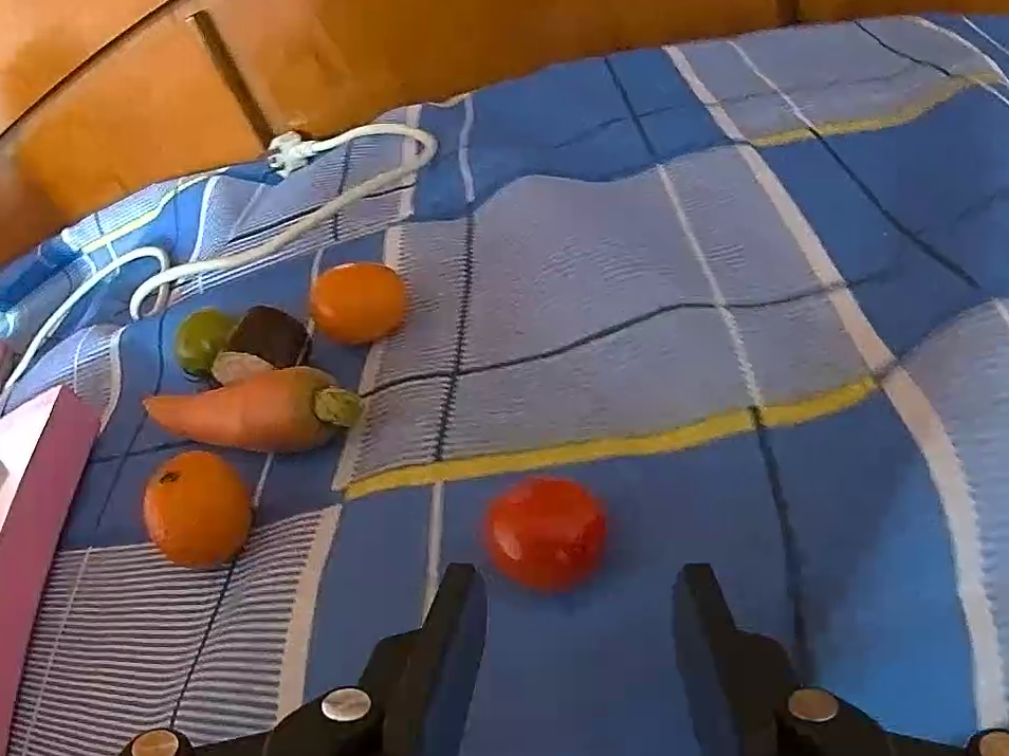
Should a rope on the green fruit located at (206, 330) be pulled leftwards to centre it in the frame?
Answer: No
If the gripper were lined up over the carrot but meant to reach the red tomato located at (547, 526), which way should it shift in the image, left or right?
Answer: Right
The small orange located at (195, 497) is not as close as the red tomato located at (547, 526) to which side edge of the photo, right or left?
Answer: Right
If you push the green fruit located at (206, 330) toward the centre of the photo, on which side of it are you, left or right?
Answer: Left
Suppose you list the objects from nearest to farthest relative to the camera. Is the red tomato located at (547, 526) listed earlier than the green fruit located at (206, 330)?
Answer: Yes
